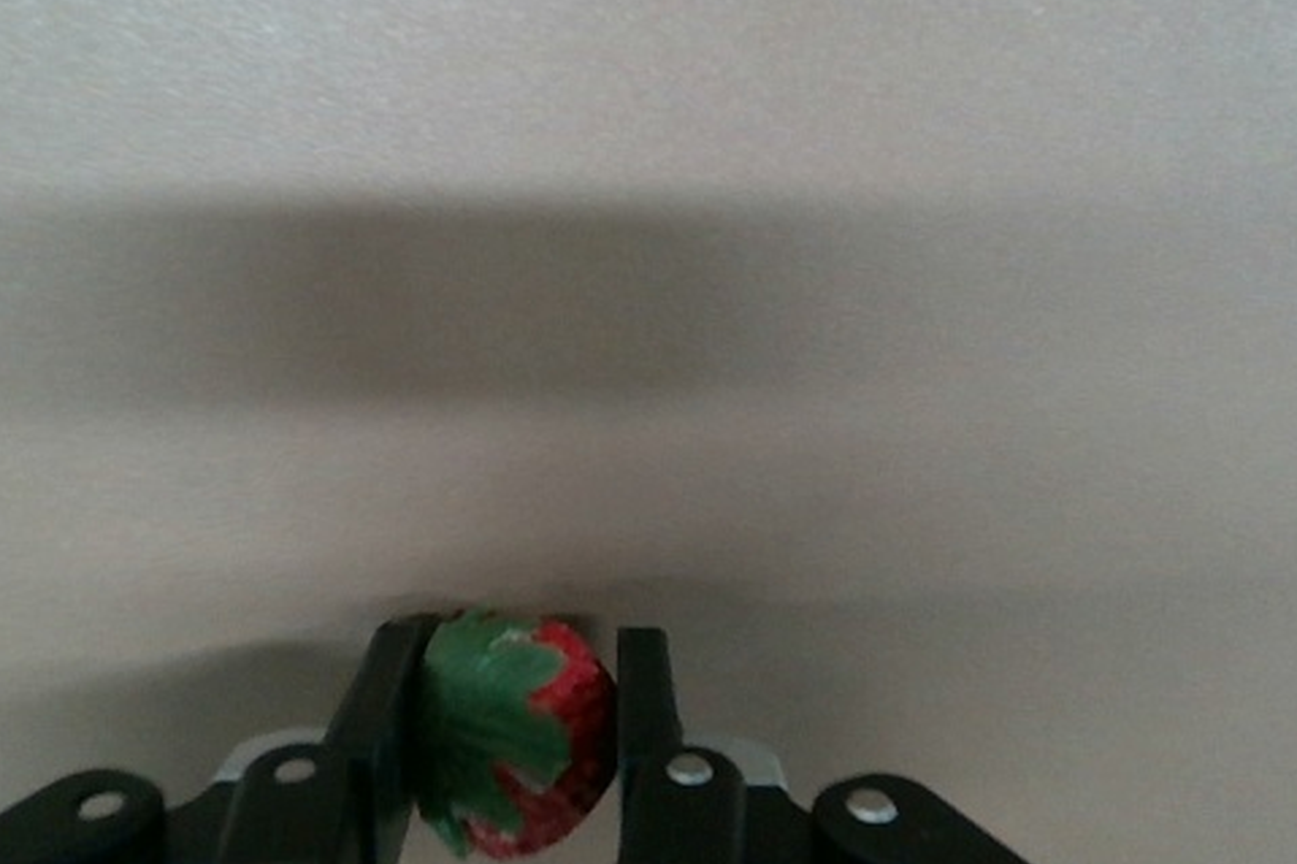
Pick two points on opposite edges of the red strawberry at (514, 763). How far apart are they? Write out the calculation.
Actual span ~ 3.1 cm
Edge pixels: (514, 616), (514, 857)
Span in the image = 857 - 616 = 241 px
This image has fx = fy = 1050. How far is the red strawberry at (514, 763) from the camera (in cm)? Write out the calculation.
Depth = focal length * actual span / span in the image = 1050 * 3.1 / 241 = 13.5 cm
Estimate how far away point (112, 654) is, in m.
0.151
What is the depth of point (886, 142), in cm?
15.6
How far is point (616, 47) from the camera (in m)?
0.148
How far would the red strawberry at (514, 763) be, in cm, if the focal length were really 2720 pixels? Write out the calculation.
Depth = focal length * actual span / span in the image = 2720 * 3.1 / 241 = 35.0 cm
